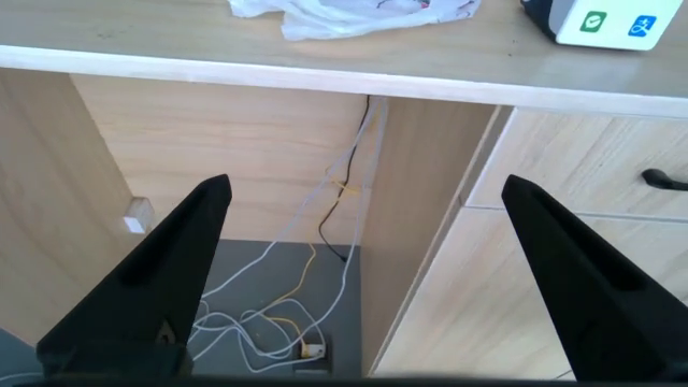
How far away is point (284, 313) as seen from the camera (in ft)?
3.676

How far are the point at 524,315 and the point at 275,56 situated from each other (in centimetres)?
59.2

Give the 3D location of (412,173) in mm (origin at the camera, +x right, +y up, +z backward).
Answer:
(119, 53, -606)

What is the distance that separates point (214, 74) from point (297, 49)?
2.77 inches

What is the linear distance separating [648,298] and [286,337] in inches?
43.12

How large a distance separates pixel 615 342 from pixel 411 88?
0.813 feet

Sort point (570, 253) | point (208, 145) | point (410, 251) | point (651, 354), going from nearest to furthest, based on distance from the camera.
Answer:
point (651, 354) < point (570, 253) < point (410, 251) < point (208, 145)

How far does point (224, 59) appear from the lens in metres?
0.279

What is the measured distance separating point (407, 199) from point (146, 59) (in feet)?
1.476

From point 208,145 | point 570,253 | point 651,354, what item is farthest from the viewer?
point 208,145

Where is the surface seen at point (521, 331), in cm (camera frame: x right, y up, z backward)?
(33.7, -23.7, -67.1)

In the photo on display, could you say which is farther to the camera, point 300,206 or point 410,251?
point 300,206

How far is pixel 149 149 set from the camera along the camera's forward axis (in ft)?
3.232

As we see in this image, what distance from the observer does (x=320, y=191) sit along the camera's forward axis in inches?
42.62

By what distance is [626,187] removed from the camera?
0.382 meters

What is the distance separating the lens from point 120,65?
278mm

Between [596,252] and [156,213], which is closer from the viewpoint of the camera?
[596,252]

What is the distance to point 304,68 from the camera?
28.1 cm

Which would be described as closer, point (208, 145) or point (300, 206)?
point (208, 145)

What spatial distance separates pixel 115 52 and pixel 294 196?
32.77 inches

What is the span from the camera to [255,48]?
0.961 feet

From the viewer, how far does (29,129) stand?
0.734 meters

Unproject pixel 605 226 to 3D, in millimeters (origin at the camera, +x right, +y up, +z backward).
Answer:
(330, -26, -445)
